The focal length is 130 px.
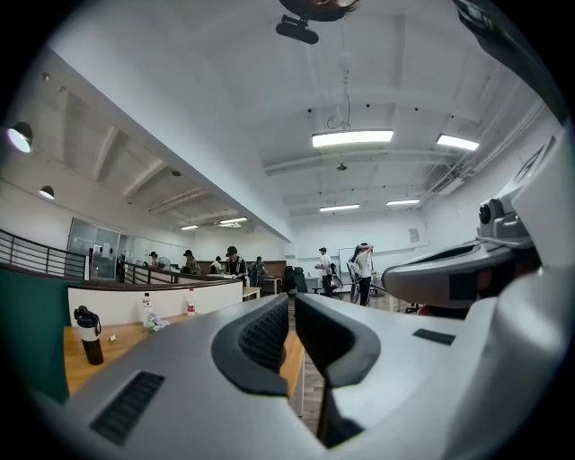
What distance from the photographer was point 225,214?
189.14 inches

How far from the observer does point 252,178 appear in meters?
2.458

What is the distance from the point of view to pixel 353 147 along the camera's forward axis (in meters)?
2.468

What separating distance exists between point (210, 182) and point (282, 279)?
4.249 metres

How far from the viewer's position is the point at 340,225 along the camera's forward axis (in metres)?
4.940

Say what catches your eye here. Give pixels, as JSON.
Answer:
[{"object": "table", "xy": [66, 347]}]

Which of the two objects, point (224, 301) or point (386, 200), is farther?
point (386, 200)

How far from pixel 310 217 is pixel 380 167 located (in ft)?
9.805

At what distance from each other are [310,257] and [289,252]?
79.1 cm

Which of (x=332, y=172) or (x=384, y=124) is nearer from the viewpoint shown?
(x=384, y=124)

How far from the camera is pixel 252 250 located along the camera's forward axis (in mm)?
5363

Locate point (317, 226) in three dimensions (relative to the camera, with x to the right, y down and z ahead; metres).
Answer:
(1.154, -0.083, 5.091)

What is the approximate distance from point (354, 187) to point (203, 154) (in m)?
3.876

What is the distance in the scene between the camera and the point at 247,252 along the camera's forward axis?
211.26 inches

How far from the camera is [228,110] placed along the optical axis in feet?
5.298

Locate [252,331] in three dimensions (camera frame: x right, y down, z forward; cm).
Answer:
(-2.0, 5.7, 6.4)

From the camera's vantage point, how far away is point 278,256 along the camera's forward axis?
5.171 metres

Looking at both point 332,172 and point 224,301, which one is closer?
point 224,301
